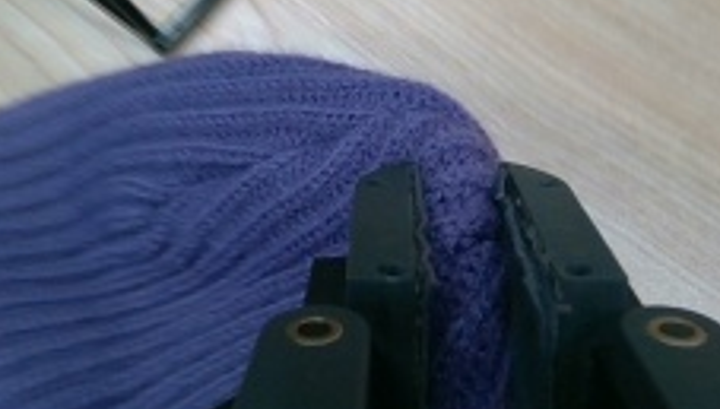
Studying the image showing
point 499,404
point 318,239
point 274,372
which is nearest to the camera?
point 274,372

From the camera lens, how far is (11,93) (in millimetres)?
184

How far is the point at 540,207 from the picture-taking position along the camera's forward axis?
0.091 meters

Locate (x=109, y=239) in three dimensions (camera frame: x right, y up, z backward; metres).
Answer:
(-0.056, -0.008, -0.159)

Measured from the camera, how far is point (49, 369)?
15.0 centimetres

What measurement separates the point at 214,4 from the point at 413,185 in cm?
10.4

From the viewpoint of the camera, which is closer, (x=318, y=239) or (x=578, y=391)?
(x=578, y=391)

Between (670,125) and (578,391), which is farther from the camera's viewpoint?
(670,125)

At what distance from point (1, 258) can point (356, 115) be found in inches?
3.51

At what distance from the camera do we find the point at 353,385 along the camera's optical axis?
63mm

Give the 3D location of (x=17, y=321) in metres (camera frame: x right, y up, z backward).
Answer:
(-0.075, -0.025, -0.156)

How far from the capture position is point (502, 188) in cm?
10.8

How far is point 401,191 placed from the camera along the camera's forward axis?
0.319 feet

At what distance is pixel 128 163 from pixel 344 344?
0.105 meters

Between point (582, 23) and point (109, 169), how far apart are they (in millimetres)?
117

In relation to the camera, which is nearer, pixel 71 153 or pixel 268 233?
pixel 268 233

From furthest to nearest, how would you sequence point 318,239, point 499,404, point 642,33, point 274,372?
point 642,33 > point 318,239 > point 499,404 > point 274,372

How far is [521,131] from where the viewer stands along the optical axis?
15.9 cm

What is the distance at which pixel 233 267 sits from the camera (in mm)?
147

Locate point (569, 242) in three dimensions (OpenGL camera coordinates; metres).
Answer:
(0.025, -0.005, -0.082)

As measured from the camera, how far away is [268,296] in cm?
14.3

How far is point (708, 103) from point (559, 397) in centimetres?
10.6
